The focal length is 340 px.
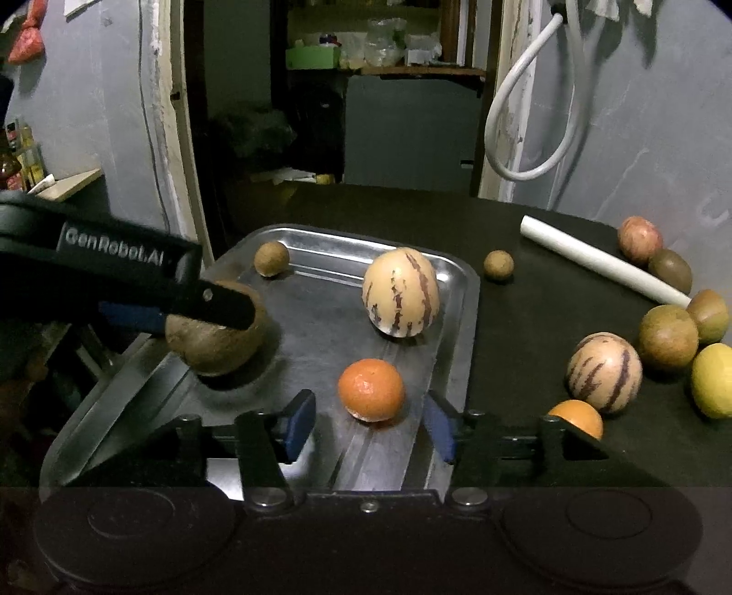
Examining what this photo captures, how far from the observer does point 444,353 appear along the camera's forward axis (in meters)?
0.21

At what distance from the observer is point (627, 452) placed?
0.16m

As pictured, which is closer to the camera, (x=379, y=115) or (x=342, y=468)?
(x=342, y=468)

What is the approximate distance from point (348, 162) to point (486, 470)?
1.08m

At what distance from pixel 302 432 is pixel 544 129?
0.71 metres

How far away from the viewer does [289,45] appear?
138.1 cm

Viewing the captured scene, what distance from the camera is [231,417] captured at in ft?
0.57

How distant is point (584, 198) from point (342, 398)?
0.59 m

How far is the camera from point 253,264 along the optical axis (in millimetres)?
282

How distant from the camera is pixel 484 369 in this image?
20.9 centimetres

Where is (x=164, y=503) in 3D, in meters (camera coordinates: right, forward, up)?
(-0.037, 0.046, -0.034)

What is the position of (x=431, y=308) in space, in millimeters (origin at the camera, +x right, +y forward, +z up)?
(37, 207, 4)

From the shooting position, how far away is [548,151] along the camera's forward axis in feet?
1.89

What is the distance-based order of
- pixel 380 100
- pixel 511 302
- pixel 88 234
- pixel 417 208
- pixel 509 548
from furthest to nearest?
pixel 380 100 > pixel 417 208 > pixel 511 302 > pixel 88 234 > pixel 509 548

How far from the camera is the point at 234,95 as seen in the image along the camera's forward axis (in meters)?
1.39

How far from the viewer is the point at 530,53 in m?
0.38

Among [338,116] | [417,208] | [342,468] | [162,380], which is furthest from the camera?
[338,116]

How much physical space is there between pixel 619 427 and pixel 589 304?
0.431 ft

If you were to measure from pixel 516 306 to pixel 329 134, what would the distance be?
1.44 m

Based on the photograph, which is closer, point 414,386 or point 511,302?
point 414,386

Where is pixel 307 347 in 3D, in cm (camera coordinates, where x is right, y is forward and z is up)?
(-4.1, 21.8, -2.1)

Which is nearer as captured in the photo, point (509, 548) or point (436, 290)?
point (509, 548)

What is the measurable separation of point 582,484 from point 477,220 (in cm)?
35.3
